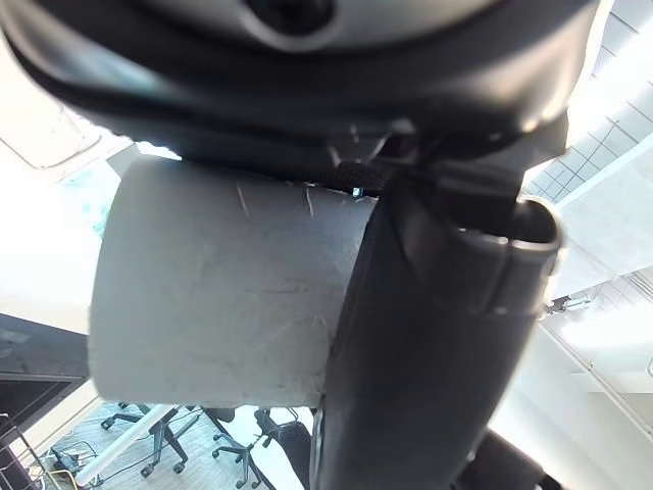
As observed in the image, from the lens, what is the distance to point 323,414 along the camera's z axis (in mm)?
76

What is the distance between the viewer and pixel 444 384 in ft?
0.20

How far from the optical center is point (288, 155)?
6.4 cm

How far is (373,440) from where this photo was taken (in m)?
0.07

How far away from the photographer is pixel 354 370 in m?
0.07

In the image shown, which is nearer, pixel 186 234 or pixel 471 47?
pixel 471 47

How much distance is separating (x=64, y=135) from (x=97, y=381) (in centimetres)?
96.0

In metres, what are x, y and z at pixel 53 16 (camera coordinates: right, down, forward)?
(-0.037, -0.031, 0.039)

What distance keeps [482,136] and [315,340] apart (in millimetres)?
57

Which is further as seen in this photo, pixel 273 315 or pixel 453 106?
pixel 273 315

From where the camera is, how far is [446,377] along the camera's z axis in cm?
6.1

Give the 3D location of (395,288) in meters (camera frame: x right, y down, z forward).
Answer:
(0.011, 0.006, 0.060)

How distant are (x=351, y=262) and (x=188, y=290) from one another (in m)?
0.04

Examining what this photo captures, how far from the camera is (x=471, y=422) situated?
2.51 inches

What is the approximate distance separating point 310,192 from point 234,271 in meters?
0.03

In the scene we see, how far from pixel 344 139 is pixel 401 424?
0.06m

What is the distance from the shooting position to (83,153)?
2.620 ft

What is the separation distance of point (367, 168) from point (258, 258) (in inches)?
1.30

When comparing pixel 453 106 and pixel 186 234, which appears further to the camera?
pixel 186 234

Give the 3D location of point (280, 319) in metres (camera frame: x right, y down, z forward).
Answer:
(-0.014, 0.015, 0.075)

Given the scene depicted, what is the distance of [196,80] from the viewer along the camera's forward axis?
0.157 feet
